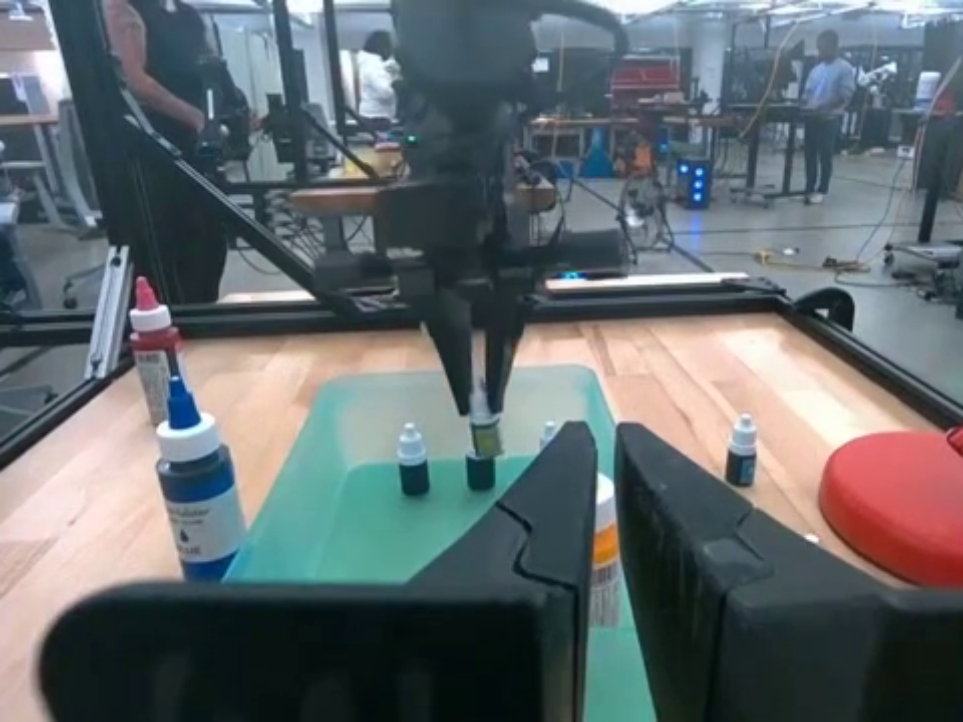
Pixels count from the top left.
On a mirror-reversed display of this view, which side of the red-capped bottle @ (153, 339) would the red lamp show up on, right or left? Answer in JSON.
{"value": "left"}
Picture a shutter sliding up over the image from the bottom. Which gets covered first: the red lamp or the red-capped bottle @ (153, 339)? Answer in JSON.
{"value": "the red lamp"}
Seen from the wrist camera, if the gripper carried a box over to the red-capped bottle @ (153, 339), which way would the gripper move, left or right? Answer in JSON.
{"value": "left"}
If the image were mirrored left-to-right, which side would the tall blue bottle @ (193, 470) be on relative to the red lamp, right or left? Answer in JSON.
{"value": "right"}
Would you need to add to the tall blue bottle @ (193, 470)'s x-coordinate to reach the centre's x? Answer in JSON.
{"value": "yes"}
